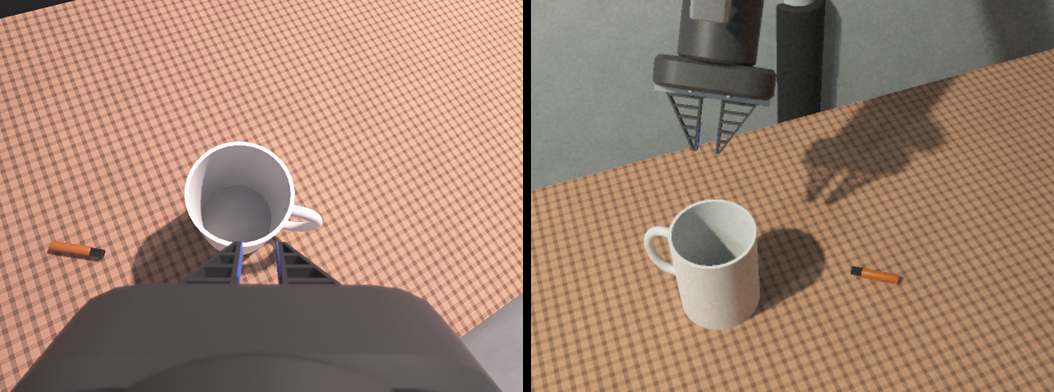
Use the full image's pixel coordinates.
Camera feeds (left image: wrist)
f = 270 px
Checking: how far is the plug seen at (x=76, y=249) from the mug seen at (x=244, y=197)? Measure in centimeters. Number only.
18.1
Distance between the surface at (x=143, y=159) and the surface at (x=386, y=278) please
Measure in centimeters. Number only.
31.6
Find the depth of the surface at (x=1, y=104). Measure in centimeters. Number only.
31.5
